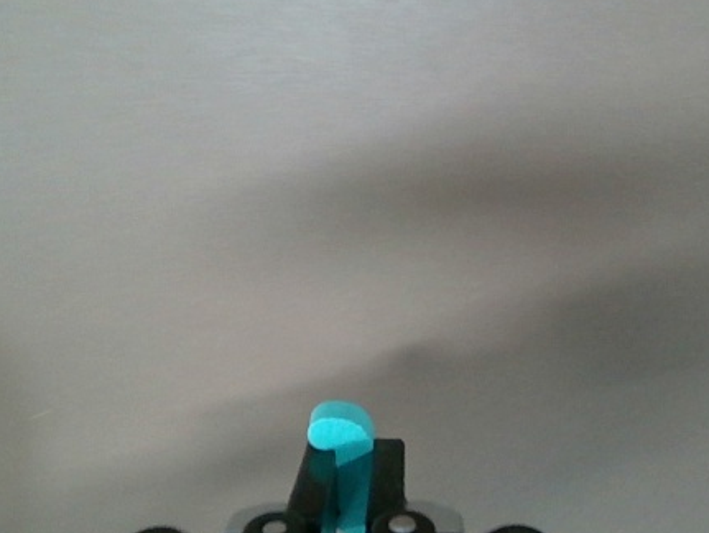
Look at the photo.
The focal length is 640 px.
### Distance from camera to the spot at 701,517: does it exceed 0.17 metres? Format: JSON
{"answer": true}

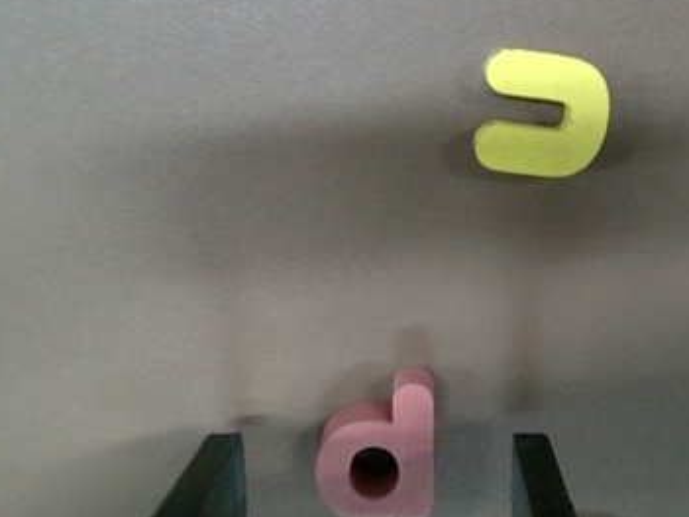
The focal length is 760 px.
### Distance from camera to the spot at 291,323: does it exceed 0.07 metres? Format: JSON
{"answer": true}

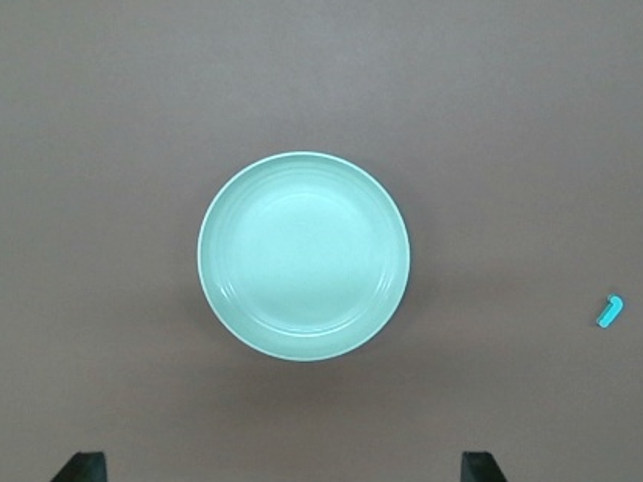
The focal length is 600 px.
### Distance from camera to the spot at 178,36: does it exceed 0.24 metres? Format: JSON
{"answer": true}

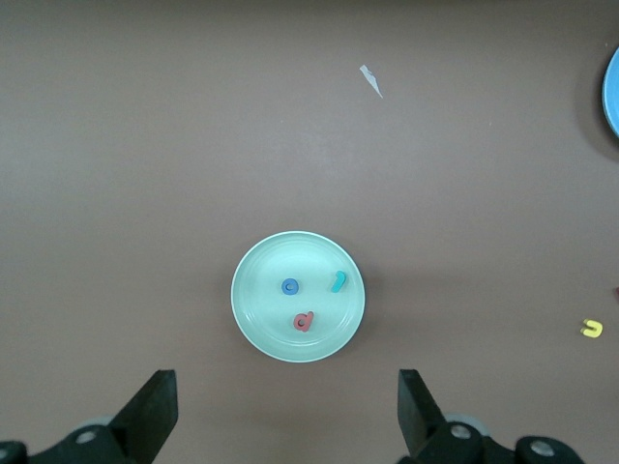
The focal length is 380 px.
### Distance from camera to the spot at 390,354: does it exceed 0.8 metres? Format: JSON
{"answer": false}

